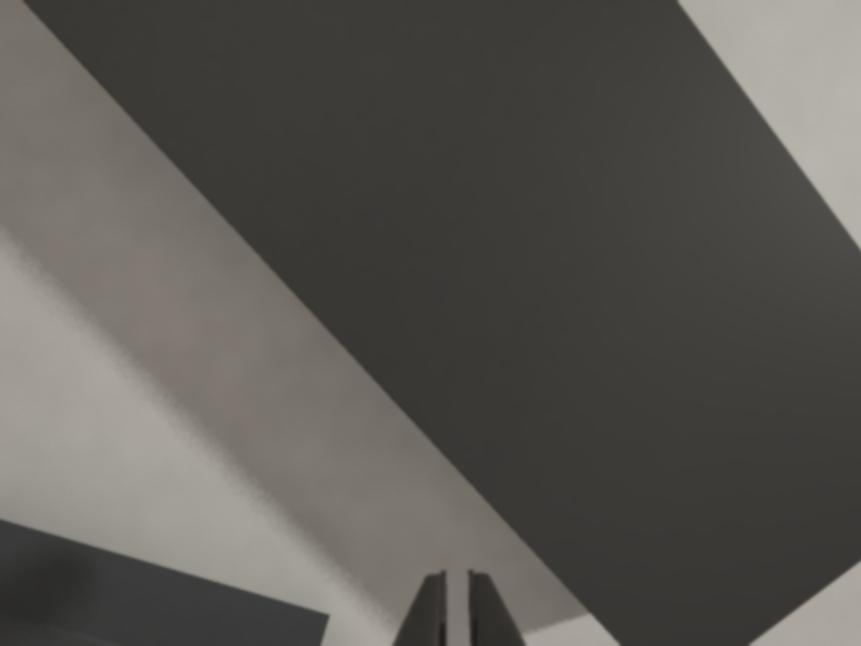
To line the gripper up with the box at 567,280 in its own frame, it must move 6 cm up.
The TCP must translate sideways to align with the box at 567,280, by 3 cm right.
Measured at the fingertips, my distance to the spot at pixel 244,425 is 11 cm.
